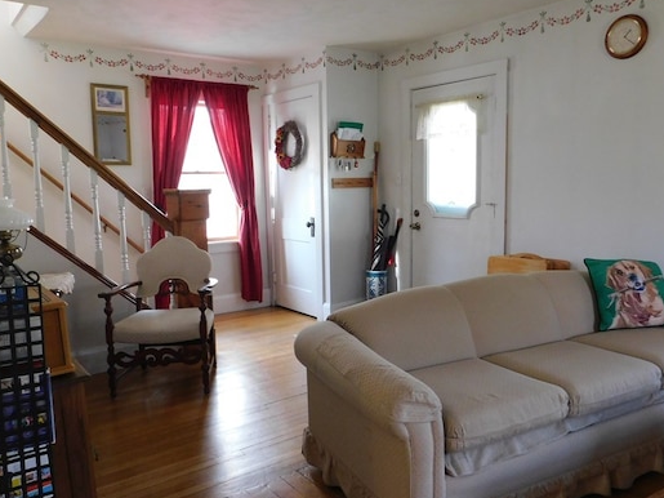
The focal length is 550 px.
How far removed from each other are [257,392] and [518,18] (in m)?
3.09

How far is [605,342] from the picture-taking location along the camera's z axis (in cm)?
263

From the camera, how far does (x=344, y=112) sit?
4.87 metres

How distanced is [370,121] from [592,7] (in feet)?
6.89

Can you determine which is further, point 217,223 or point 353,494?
point 217,223

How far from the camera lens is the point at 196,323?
3498mm

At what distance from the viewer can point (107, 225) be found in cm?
481

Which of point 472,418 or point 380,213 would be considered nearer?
point 472,418

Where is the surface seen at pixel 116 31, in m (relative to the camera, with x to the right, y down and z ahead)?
(-1.62, -1.64, 4.25)

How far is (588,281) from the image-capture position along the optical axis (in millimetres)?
2985

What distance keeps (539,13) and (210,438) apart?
3377 mm

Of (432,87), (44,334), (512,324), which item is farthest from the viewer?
(432,87)

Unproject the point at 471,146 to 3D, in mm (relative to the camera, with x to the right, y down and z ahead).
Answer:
(1078, -793, 4239)

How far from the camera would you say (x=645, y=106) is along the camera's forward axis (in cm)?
321

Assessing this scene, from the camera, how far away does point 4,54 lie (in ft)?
14.4

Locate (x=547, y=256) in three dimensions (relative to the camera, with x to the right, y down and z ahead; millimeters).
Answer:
(1501, 49, 3798)

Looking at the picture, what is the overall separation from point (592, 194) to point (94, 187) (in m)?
3.28

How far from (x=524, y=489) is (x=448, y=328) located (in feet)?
2.37

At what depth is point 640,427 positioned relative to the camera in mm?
2289

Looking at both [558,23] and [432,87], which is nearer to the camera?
[558,23]

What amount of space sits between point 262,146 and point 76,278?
2563mm

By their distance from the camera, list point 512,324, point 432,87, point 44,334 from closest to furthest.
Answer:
point 44,334
point 512,324
point 432,87

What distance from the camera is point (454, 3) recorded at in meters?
3.55
